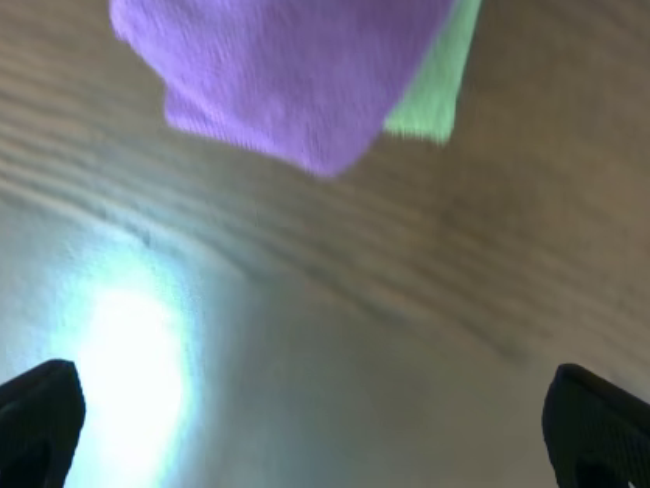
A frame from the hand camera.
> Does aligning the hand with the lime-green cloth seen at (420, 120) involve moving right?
Yes.
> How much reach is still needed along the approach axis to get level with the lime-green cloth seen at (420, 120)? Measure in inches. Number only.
7.1
